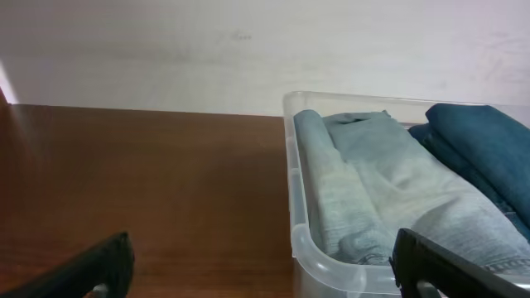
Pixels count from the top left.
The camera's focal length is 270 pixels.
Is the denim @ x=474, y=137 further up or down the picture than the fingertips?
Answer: Up.
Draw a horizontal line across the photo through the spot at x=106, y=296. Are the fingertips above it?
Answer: Yes.
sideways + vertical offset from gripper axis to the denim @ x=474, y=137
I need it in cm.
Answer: Right by 21.4 cm and down by 3.7 cm.
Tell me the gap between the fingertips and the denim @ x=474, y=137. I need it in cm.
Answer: ~28.1 cm.
